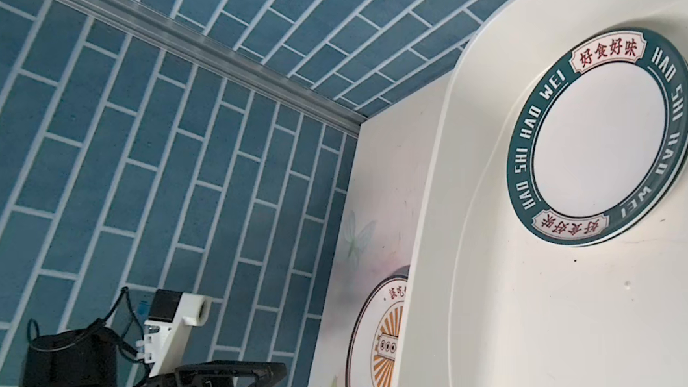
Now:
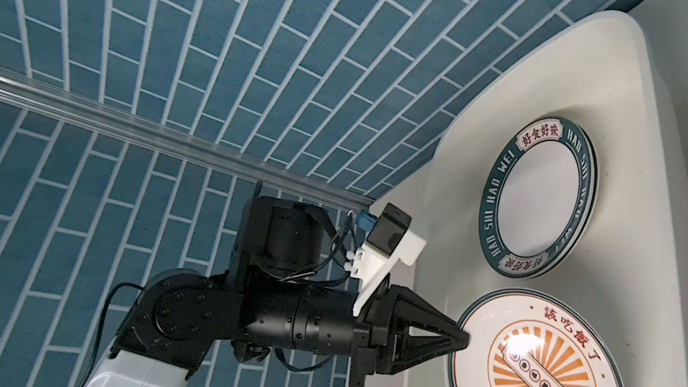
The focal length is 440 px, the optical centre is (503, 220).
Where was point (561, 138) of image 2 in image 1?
[641, 60]
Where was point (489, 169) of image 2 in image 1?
[527, 93]
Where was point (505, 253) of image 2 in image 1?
[542, 207]
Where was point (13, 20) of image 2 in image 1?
out of view
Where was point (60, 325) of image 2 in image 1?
out of view
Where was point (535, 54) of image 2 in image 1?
out of view
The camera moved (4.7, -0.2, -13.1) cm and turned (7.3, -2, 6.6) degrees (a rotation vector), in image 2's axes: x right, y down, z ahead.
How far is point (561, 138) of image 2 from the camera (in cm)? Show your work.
Match in image 1: (641, 60)
Lens distortion: small, but non-square pixels can throw off triangulation
Depth by eye: about 49.6 cm
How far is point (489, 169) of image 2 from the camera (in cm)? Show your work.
Match in image 1: (527, 93)
Lens distortion: small, but non-square pixels can throw off triangulation
Depth by eye: about 59.5 cm
